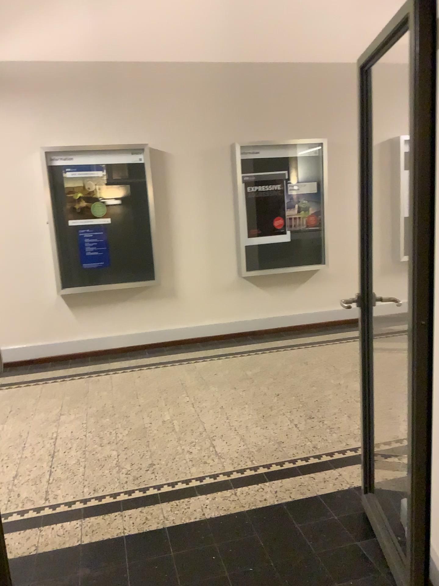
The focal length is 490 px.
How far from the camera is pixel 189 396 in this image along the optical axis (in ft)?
13.1

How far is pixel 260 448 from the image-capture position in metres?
3.05

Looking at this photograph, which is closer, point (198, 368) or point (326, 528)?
point (326, 528)

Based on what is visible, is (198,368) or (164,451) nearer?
(164,451)

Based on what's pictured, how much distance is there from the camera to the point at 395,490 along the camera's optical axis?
7.85ft

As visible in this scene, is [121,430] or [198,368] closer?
[121,430]

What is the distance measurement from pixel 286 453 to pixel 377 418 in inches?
23.5

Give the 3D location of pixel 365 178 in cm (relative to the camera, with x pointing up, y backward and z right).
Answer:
(47, -213, 65)

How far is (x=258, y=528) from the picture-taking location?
7.54ft

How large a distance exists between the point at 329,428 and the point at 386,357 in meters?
0.65

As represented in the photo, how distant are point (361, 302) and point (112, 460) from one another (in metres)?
1.80

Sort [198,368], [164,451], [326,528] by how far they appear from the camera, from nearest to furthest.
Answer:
[326,528] → [164,451] → [198,368]

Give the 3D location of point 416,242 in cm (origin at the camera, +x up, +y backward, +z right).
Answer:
(13, -149, 60)

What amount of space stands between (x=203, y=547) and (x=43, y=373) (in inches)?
120

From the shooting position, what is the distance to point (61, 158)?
16.4 ft

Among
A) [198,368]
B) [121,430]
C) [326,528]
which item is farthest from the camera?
[198,368]

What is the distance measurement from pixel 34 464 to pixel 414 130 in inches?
109

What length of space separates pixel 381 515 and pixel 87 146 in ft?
14.0

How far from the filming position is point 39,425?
11.6 feet

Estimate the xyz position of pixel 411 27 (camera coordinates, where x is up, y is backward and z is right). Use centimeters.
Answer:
(79, -149, 59)

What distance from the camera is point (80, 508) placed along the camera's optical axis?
8.27 feet

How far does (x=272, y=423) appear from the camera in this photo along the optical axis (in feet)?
11.2

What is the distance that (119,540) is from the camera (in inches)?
89.5
